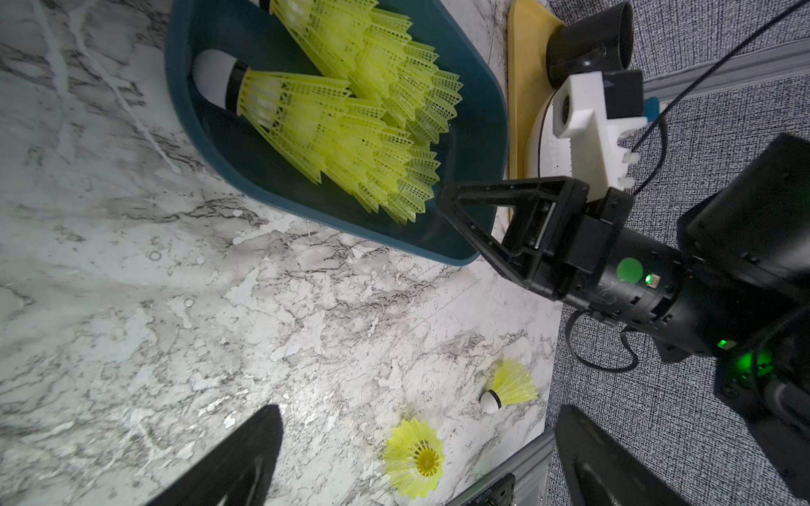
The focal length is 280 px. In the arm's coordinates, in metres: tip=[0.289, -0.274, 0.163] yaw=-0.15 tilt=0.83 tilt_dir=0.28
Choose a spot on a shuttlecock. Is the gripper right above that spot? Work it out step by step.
Shuttlecock: at (510, 387)
Spot straight below the gripper: (263, 310)
Gap right in the picture: about 0.301 m
Gap up in the picture: about -0.170 m
Picture right, in the arm's axes = (cos(yaw), sin(yaw)) = (cos(-0.15), sin(-0.15)) = (0.989, -0.149)
Picture up, in the arm's axes = (-sin(yaw), cos(yaw)) = (0.149, 0.989)
Move = gap right * picture right + gap up * picture up = 0.301 * (0.989, -0.149) + (-0.170) * (0.149, 0.989) = (0.272, -0.213) m
Target = tip + move = (0.289, -0.274) + (0.272, -0.213) = (0.561, -0.487) m
Length of the move = sqrt(0.272^2 + (-0.213)^2) = 0.345 m
Lined up (within 0.02 m)? 0.345 >= 0.02, so no
